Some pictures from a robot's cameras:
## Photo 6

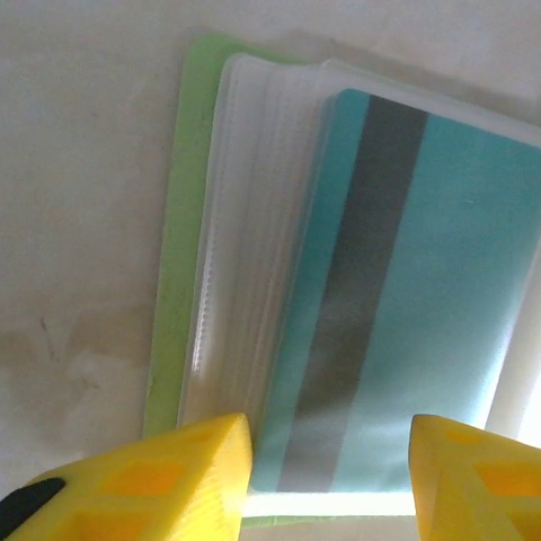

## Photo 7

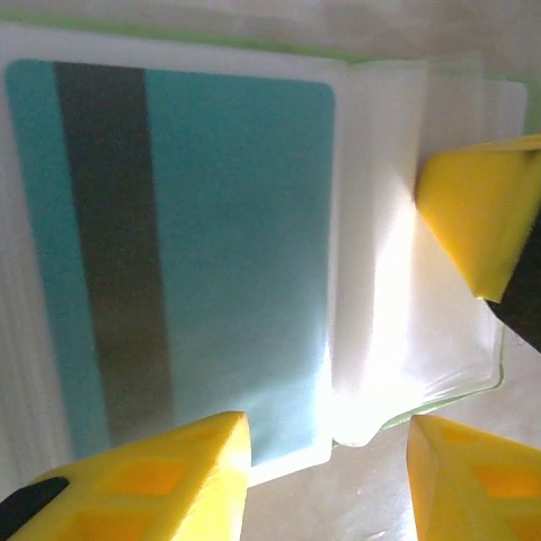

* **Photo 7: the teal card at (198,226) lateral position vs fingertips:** Left 27 millimetres.
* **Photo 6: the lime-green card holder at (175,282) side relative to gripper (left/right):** Left.
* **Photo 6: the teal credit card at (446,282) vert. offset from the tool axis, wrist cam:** Up 26 millimetres.
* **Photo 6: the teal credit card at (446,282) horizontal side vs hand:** Right.
